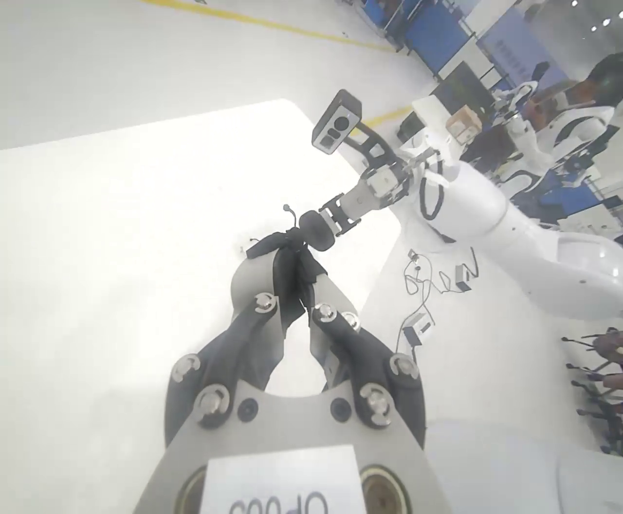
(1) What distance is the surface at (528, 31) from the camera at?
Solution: The depth is 3.96 meters.
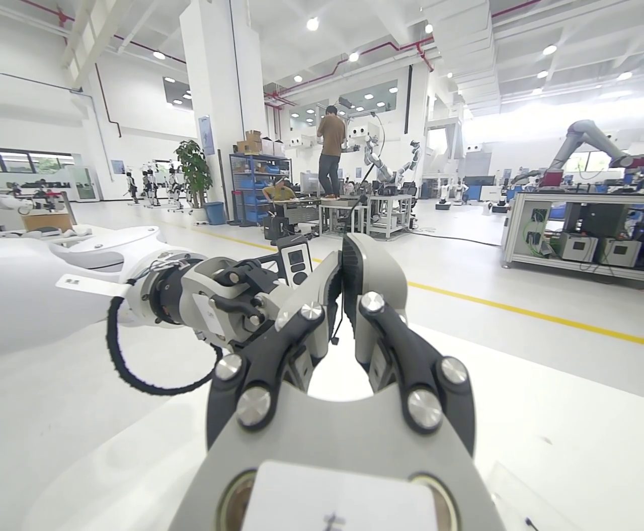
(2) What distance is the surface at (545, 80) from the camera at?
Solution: The depth is 5.59 meters.
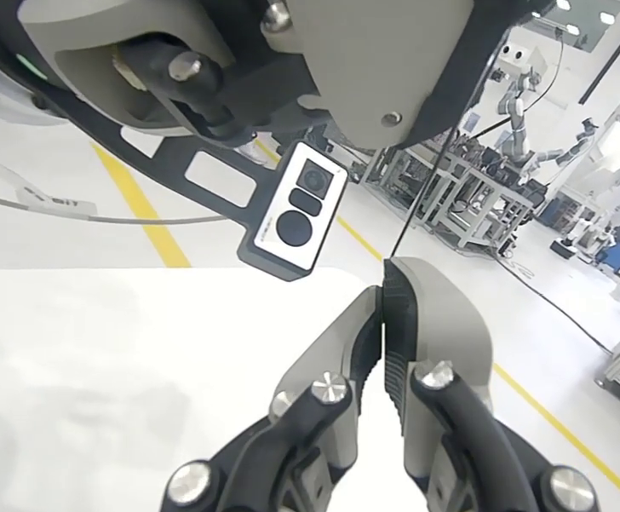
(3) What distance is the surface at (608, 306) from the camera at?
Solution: The depth is 4.43 meters.
